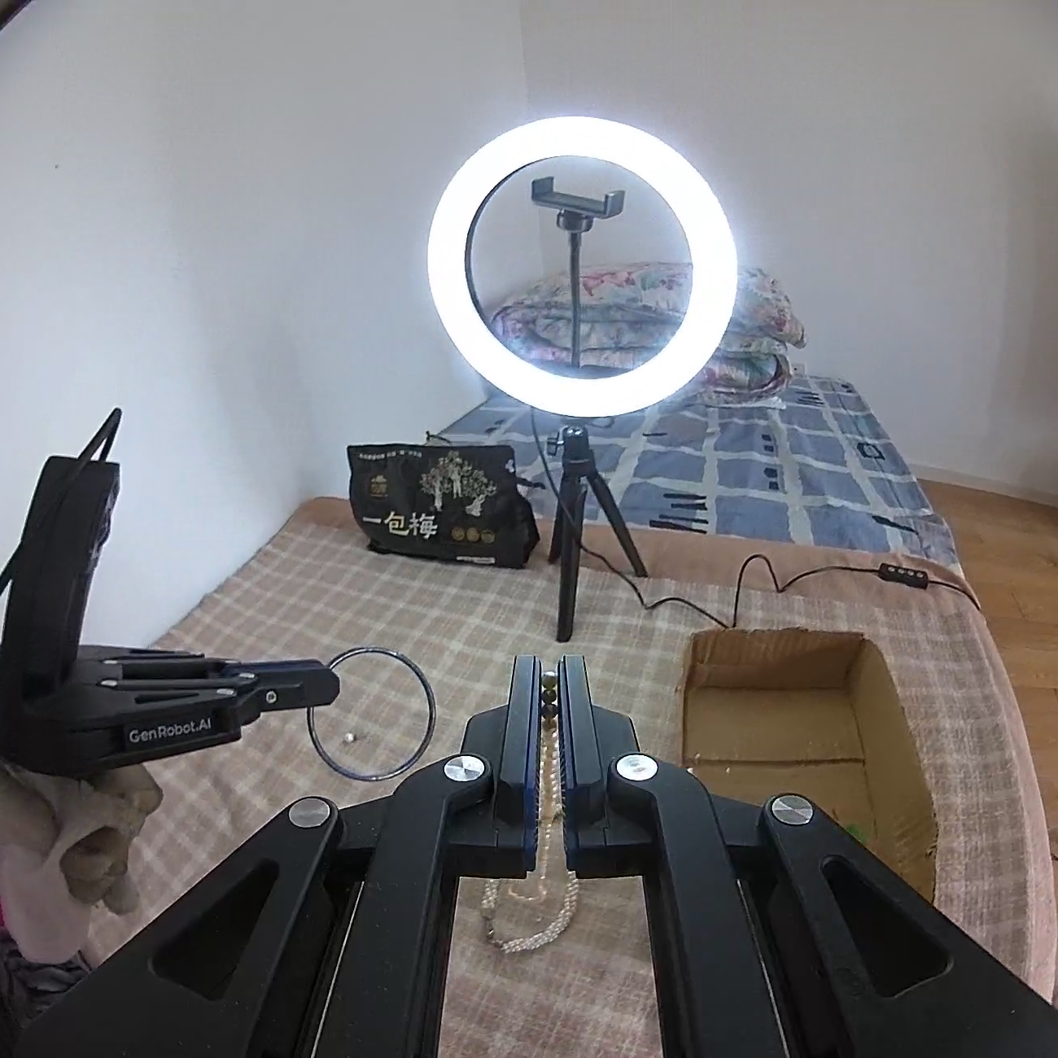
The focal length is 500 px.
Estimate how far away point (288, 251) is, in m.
0.609
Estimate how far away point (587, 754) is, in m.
0.084
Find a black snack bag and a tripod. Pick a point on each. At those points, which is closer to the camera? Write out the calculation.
Black snack bag: at (425, 501), depth ≈ 59.5 cm
Tripod: at (579, 215), depth ≈ 31.9 cm
Compare the depths: 31.9 < 59.5
Closer to the camera: tripod
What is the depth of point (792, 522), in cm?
66.3
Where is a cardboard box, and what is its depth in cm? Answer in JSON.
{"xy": [786, 710], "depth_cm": 37.5}
